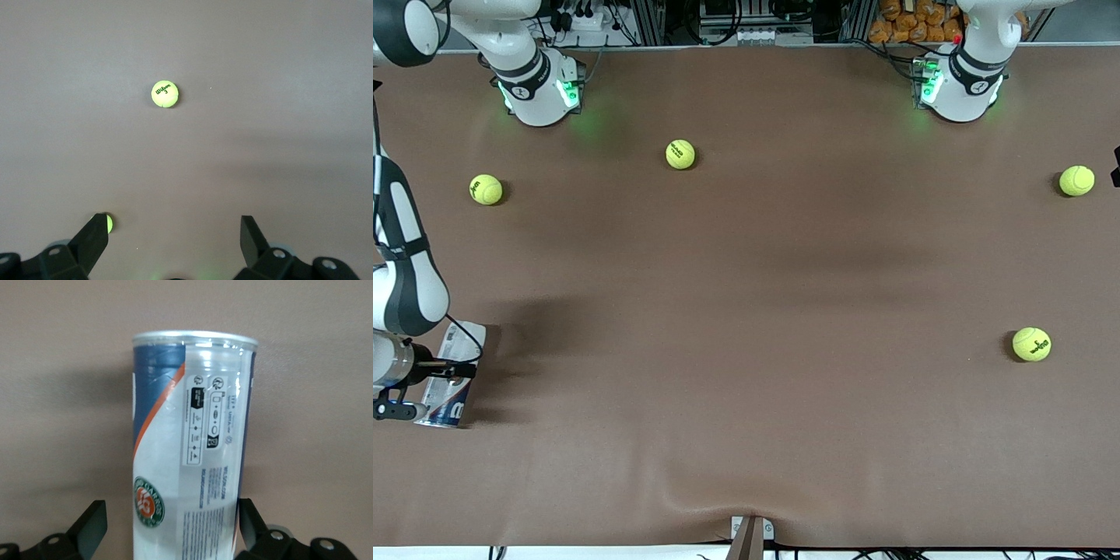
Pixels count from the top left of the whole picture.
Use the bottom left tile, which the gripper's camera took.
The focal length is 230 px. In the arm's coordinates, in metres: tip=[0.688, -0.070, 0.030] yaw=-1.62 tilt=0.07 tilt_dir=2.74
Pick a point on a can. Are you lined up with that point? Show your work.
Can: at (189, 443)
Where the gripper would land: (173, 502)
Error right in the image ~ 0.013 m
Error up in the image ~ 0.056 m
Image right, in the arm's axes = (cos(yaw), sin(yaw)) = (cos(-1.62), sin(-1.62)) = (-0.049, -0.999)
Image up, in the arm's axes = (-sin(yaw), cos(yaw)) = (0.999, -0.049)
Move = error right * image right + error up * image up = 0.013 * (-0.049, -0.999) + 0.056 * (0.999, -0.049) = (0.055, -0.016) m
New position = tip + move = (0.688, -0.070) + (0.055, -0.016) = (0.743, -0.086) m
Distance to move = sqrt(0.055**2 + (-0.016)**2) = 0.057 m
Lined up (within 0.02 m)? 0.057 >= 0.02, so no
